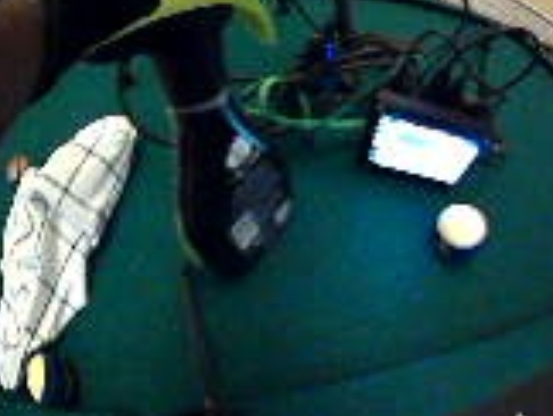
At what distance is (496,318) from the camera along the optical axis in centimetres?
18.5

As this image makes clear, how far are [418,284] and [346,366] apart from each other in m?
0.098

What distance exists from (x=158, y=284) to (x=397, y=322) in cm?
22.8

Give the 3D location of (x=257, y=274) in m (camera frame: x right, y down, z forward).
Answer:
(-0.018, 0.060, 0.252)

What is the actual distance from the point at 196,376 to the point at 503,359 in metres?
0.253

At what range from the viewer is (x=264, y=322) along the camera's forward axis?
8.91 inches

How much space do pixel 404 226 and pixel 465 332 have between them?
119mm

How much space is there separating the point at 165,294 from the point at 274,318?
0.111 metres

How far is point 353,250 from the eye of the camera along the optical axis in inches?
9.81

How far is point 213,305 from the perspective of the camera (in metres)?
0.244

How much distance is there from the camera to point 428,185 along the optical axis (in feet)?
0.905

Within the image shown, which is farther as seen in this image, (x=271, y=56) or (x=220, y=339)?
(x=271, y=56)

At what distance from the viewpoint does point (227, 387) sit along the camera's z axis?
203 millimetres

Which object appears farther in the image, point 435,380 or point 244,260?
point 244,260

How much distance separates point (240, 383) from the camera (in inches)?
7.96

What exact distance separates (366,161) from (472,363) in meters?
0.224

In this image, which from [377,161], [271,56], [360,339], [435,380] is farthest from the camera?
[271,56]

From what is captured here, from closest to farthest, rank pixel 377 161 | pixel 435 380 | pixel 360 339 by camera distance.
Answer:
1. pixel 435 380
2. pixel 360 339
3. pixel 377 161

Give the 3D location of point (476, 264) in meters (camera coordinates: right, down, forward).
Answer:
(0.191, 0.051, 0.218)

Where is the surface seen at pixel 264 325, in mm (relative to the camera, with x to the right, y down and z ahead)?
(-13, 98, 225)

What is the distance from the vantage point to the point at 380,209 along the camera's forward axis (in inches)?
10.59

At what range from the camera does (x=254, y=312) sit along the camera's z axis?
0.764 ft
